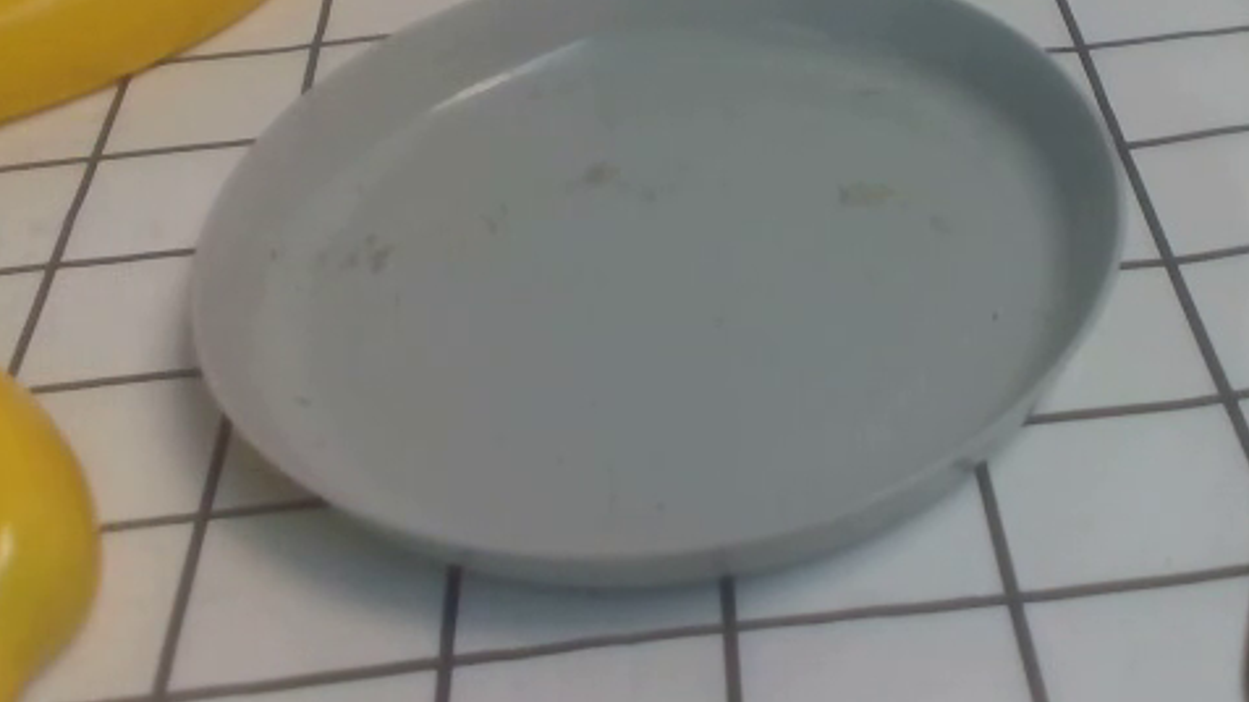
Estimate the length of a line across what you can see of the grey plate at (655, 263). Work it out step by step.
Physical size ≈ 18.2 cm
Edges: (193, 312), (1122, 232)
Size in pixels = √((1122 − 193)² + (312 − 232)²) = 932 px
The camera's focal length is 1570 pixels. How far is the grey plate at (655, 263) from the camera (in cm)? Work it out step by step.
Distance from the camera = focal length × physical size / size in pixels = 1570 × 18.2 / 932 = 30.7 cm
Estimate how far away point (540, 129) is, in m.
0.368
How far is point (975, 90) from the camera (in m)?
0.359
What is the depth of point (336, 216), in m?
0.346
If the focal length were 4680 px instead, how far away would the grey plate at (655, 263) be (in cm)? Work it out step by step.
Distance from the camera = focal length × physical size / size in pixels = 4680 × 18.2 / 932 = 91.4 cm
